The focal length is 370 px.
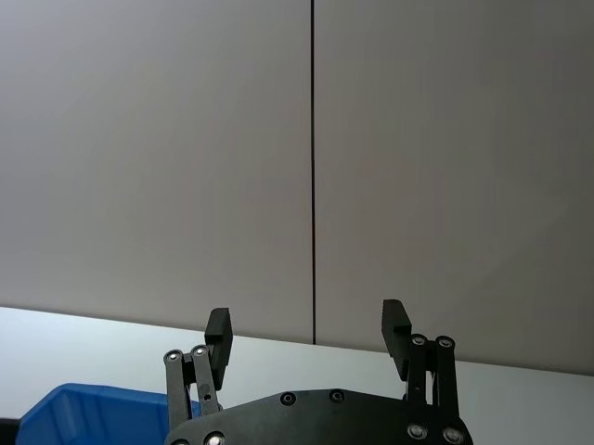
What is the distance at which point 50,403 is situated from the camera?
0.394m

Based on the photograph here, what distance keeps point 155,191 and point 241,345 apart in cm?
28.5

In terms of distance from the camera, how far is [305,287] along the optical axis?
0.575 m

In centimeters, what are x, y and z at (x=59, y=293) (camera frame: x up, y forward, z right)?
(-13.6, 69.7, -45.2)

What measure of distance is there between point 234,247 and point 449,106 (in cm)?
36.7

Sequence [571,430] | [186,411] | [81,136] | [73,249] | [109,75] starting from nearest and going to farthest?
1. [186,411]
2. [571,430]
3. [109,75]
4. [81,136]
5. [73,249]

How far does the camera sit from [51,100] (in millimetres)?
576

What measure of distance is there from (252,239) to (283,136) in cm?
16.6

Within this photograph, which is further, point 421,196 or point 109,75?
point 109,75

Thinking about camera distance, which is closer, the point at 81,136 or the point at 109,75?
the point at 109,75

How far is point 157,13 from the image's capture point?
499 mm

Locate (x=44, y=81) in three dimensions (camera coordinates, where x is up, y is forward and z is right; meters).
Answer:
(0.223, 0.568, -0.394)

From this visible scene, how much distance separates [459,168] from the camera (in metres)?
0.468

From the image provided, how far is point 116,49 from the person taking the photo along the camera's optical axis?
52.8 centimetres

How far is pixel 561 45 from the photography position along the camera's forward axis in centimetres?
40.2

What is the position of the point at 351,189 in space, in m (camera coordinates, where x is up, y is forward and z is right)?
(0.047, 0.511, 0.079)

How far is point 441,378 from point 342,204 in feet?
1.296

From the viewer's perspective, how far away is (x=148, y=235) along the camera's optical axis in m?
0.614

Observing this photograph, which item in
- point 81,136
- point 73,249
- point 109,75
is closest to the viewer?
point 109,75

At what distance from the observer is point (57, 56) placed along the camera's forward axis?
55.1 centimetres

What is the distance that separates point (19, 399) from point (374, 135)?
0.595 m

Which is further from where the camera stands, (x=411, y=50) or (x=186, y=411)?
(x=411, y=50)

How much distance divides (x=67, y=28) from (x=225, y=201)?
344 millimetres
